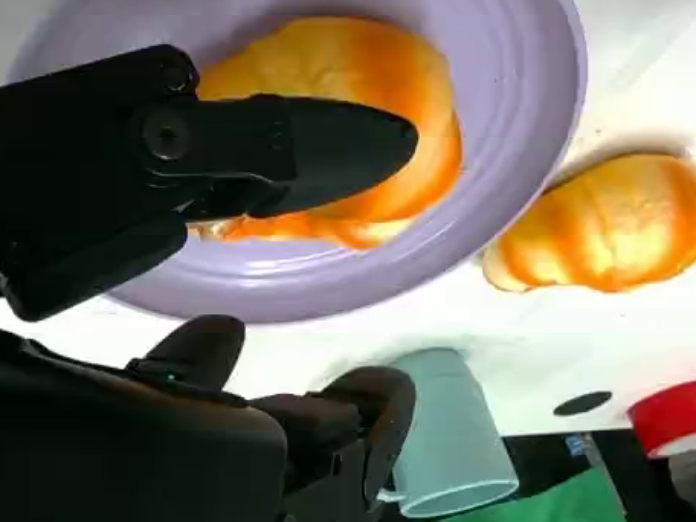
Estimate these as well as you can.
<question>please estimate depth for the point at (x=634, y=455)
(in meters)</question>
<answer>1.229m.</answer>
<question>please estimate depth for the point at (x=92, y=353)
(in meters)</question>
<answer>0.313m.</answer>
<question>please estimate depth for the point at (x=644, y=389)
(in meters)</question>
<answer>0.604m.</answer>
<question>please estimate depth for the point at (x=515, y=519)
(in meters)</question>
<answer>0.925m.</answer>
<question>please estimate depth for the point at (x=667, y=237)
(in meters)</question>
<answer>0.278m.</answer>
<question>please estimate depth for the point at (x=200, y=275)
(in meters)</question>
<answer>0.259m.</answer>
